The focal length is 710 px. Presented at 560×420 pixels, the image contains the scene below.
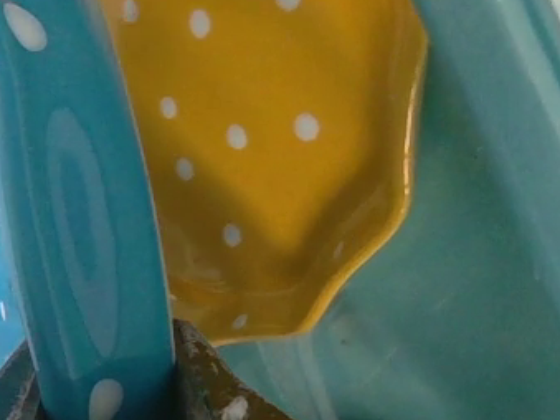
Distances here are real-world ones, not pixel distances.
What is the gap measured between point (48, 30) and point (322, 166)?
0.118 metres

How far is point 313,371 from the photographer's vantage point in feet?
0.833

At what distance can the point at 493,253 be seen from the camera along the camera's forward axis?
0.670 ft

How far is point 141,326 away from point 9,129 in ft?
0.117

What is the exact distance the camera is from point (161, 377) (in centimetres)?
11.0

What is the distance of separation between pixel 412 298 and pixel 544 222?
0.116 meters

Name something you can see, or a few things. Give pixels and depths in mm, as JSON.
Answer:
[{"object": "blue dotted plate", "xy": [52, 187], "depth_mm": 99}, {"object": "yellow dotted plate", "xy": [242, 73], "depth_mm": 216}]

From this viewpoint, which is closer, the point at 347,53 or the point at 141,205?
the point at 141,205

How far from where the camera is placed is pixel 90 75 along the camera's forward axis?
0.105 m

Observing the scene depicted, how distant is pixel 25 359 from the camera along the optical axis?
109 millimetres

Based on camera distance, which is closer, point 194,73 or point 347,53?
point 347,53

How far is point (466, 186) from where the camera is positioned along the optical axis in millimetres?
202

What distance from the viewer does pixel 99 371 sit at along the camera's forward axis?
0.103 m

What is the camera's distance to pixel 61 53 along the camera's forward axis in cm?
10.3

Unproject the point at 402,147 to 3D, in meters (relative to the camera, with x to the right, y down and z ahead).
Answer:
(0.029, -0.015, 0.190)

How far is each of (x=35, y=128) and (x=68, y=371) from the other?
0.036m

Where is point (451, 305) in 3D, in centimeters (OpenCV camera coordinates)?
(4.7, 2.7, 21.5)

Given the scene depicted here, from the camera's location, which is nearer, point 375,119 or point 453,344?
point 375,119
